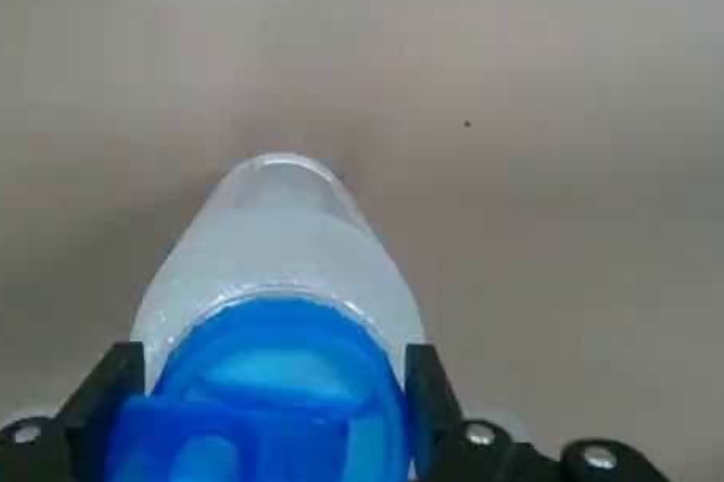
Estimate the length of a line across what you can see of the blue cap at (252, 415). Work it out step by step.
Actual size ≈ 5.9 cm
Edges: (122, 410), (405, 421)
Size in the image = √((405 - 122)² + (421 - 410)²) = 283 px
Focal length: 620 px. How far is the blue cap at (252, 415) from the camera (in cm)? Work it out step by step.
Depth = focal length × actual size / size in the image = 620 × 5.9 / 283 = 12.9 cm
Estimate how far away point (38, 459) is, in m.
0.10
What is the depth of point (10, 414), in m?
0.43
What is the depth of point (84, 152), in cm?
39.9
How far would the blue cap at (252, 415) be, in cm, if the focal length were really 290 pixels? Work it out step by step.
Depth = focal length × actual size / size in the image = 290 × 5.9 / 283 = 6.0 cm
